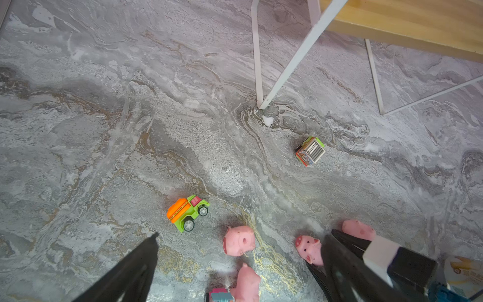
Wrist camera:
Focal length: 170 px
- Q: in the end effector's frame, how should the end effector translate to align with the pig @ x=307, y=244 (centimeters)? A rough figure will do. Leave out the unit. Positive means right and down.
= +10, +14
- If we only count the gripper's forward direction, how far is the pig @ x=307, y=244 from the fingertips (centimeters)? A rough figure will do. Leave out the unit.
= 10
